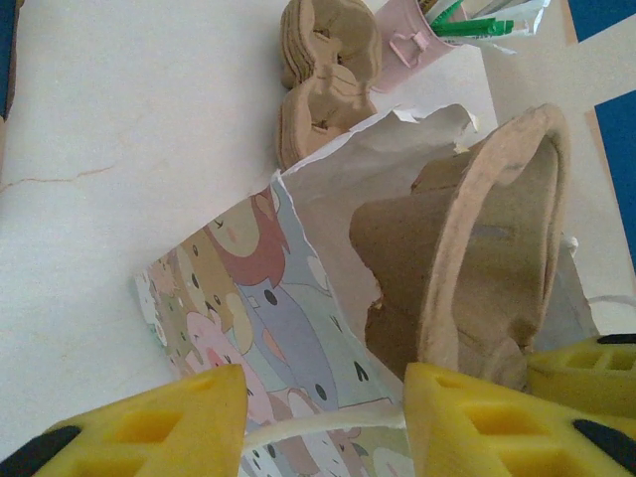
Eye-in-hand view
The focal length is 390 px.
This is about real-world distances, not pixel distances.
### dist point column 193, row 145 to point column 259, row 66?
Approx. 12.7 cm.

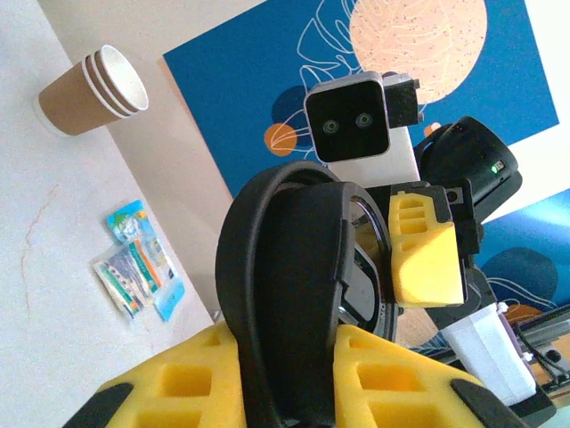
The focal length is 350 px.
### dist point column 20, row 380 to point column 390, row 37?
Approx. 69.4 cm.

